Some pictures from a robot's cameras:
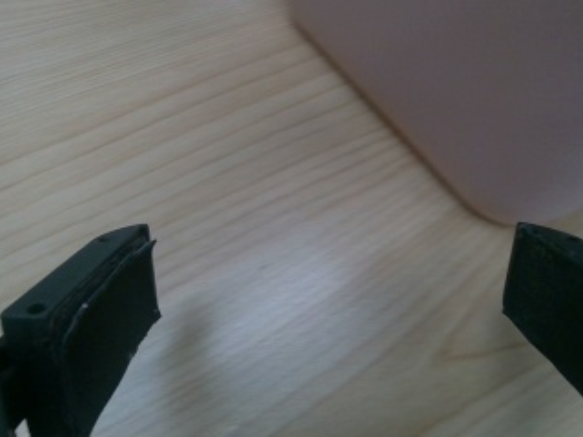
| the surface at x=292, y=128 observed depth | 0.16m |
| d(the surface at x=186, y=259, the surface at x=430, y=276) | 0.08m |
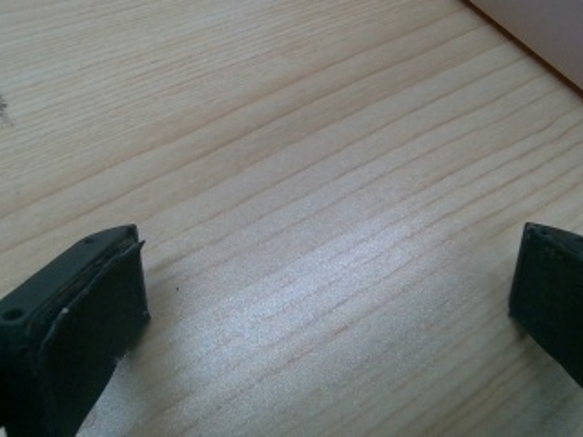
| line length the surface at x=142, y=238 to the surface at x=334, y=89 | 0.08m |
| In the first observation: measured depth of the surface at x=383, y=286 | 0.13m |
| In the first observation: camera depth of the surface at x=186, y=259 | 0.13m |
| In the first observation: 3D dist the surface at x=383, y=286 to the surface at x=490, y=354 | 0.04m |
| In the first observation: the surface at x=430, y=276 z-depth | 0.13m |
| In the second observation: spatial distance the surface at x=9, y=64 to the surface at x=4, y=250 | 0.07m |
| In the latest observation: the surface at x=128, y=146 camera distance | 0.12m |
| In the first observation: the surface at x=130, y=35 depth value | 0.18m |
